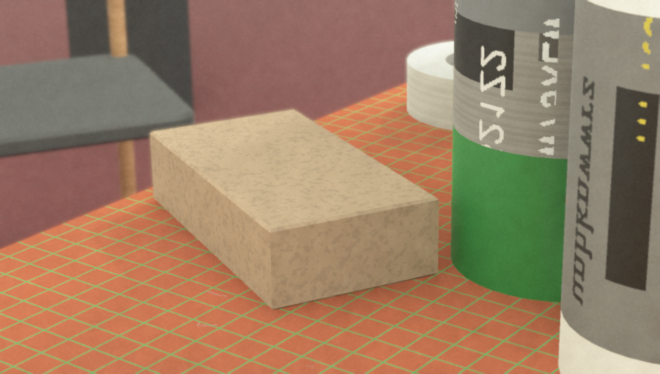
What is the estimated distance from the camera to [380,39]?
4.412 metres

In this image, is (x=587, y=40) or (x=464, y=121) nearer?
(x=587, y=40)

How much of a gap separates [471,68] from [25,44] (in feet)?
13.750

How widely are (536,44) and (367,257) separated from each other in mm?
73

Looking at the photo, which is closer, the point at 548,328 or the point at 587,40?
the point at 587,40

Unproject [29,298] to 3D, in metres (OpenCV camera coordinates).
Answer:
(-0.081, 0.030, 0.374)

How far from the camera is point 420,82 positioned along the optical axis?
20.10 inches

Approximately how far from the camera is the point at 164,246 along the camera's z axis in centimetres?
40.7

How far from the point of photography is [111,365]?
0.338 m

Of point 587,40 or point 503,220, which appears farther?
point 503,220

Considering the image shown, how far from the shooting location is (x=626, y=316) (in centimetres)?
30.2

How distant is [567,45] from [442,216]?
0.317 feet

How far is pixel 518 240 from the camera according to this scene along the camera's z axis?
0.365 m

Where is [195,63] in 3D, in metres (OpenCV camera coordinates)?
(-0.402, -0.369, 4.170)

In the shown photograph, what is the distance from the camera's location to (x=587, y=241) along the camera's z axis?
30.7 cm

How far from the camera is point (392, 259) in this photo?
376 mm

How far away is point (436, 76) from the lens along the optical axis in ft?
1.651

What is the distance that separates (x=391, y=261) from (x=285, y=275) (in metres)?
0.032

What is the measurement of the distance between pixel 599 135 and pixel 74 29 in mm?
3511

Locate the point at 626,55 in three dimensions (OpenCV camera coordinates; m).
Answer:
(0.061, -0.027, 0.285)

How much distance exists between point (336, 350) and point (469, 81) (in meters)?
0.079
